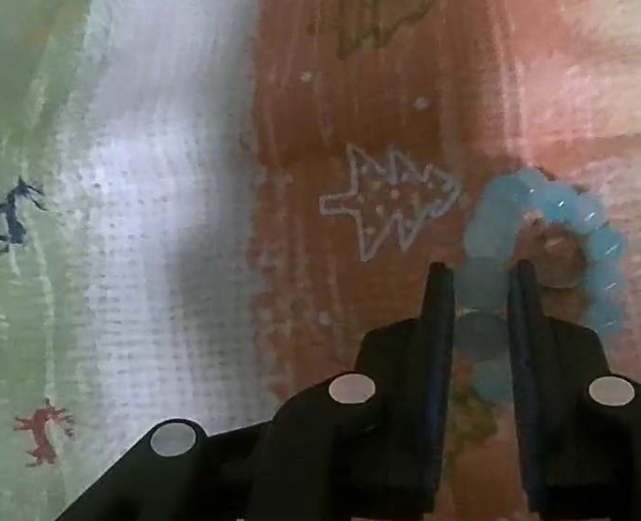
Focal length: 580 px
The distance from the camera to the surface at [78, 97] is 20 cm.
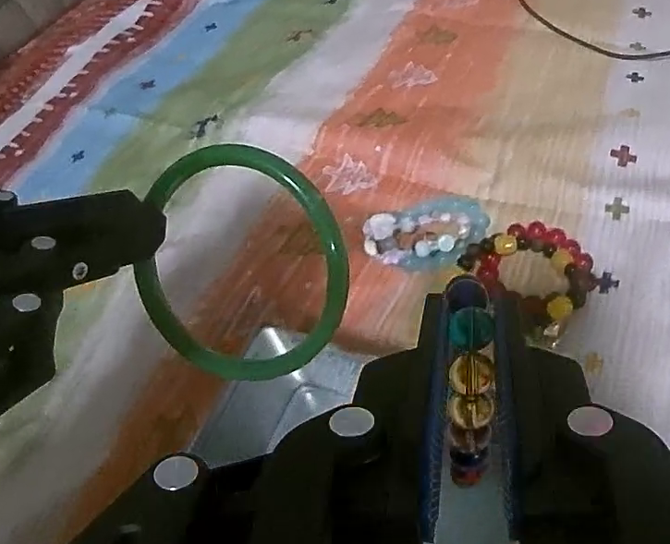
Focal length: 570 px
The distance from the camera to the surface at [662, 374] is 27 cm.
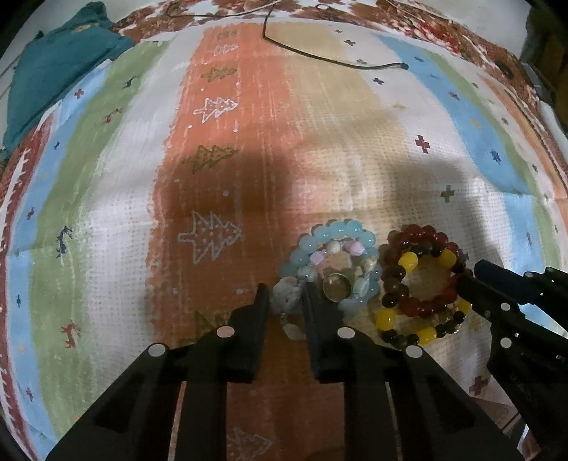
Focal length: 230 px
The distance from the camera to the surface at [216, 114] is 18 cm.
